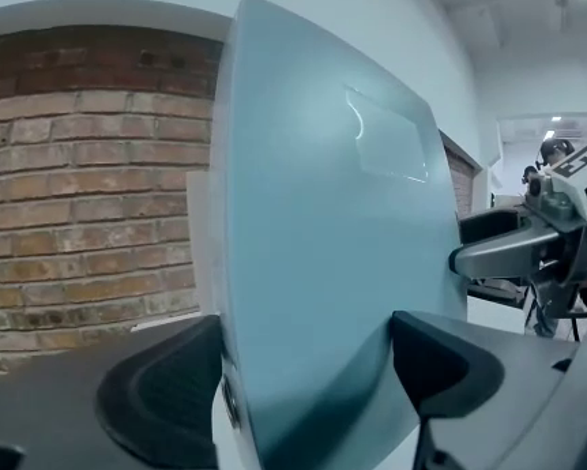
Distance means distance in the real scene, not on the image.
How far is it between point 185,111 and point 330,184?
50.4 cm

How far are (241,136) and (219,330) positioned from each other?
7.6 centimetres

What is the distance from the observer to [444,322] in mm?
61

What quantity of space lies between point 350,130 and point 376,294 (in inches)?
3.27

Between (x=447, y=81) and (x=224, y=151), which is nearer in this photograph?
(x=224, y=151)

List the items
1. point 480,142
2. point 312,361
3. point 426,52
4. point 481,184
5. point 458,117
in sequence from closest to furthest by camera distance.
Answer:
1. point 312,361
2. point 426,52
3. point 458,117
4. point 480,142
5. point 481,184

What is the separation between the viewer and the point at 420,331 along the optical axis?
2.47 inches

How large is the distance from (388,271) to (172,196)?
1.577ft

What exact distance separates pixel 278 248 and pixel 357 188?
49mm

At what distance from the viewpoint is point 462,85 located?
1.260 meters

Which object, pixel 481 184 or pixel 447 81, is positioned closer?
pixel 447 81

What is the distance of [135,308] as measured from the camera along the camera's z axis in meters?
0.417

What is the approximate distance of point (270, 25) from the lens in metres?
0.081

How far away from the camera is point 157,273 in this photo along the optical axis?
0.438 metres

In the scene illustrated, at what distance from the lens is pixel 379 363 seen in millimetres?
86

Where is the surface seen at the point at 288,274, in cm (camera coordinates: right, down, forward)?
(-0.2, 1.4, 7.1)

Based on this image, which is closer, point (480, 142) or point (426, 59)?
point (426, 59)

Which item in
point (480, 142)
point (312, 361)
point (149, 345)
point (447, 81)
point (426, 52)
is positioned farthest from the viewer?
point (480, 142)

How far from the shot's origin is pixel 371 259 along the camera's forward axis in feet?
0.299

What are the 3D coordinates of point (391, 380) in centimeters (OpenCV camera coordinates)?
(5.0, 7.8, 9.0)

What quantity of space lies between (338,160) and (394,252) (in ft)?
0.181

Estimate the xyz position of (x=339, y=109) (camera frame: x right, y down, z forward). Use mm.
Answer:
(23, -65, 93)

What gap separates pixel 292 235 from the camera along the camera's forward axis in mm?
74
